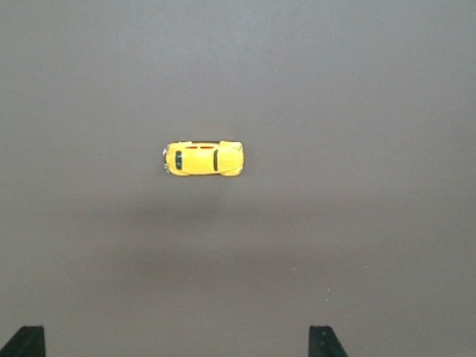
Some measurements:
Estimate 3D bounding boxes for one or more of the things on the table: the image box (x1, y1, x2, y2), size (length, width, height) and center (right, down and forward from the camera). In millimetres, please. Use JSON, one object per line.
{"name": "yellow toy car", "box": [163, 141, 244, 177], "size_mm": [106, 47, 33], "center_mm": [-47, -28, 616]}

